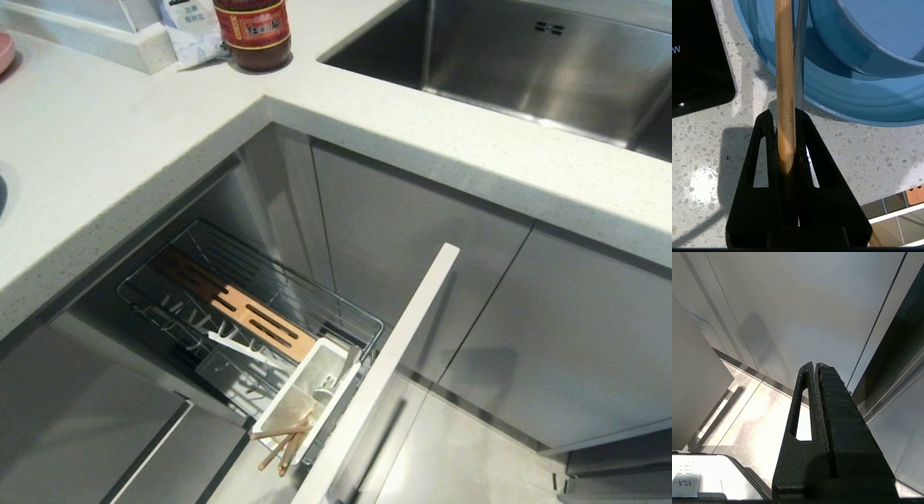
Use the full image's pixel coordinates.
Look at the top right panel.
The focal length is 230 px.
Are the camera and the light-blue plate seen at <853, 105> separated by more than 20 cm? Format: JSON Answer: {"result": false}
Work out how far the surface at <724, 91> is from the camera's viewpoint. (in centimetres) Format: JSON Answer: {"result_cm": 14.9}
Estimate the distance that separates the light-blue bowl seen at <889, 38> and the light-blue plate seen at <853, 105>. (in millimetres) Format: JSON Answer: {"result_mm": 62}
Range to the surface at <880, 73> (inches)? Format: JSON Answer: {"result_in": 5.9}
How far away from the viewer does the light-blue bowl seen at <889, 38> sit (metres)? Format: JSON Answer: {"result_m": 0.180}
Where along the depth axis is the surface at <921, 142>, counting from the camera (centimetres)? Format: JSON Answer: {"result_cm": 18.5}
